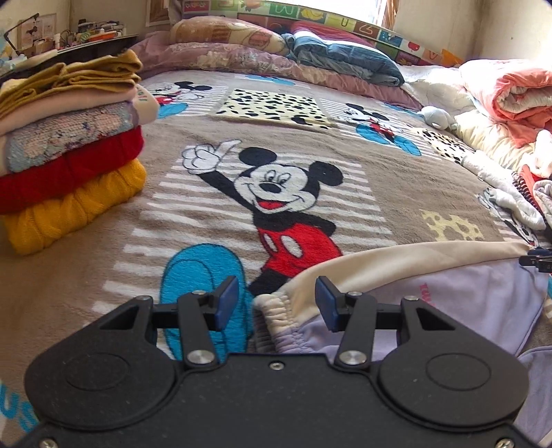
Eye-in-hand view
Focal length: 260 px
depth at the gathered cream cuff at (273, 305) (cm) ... 17.3
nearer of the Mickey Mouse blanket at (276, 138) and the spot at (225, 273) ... spot at (225, 273)
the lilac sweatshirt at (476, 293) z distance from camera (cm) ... 23.3
